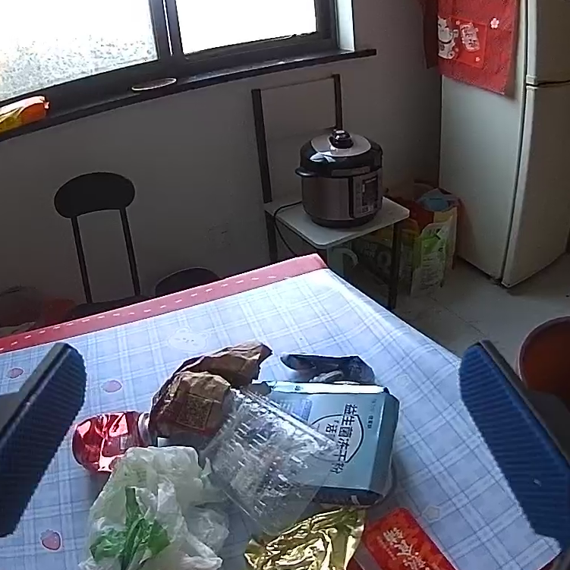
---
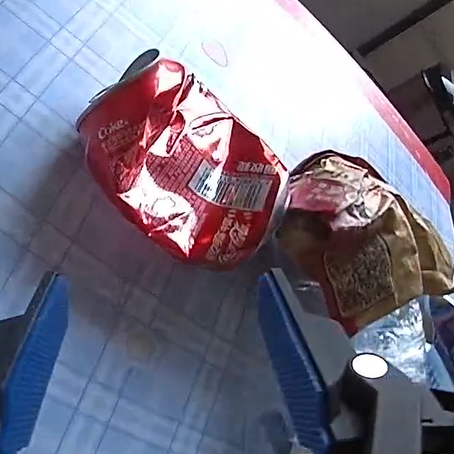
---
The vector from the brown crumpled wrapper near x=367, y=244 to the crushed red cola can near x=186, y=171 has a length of 10 centimetres.
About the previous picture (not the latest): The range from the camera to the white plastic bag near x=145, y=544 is 30 centimetres.
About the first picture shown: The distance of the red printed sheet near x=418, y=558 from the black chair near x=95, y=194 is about 121 centimetres.
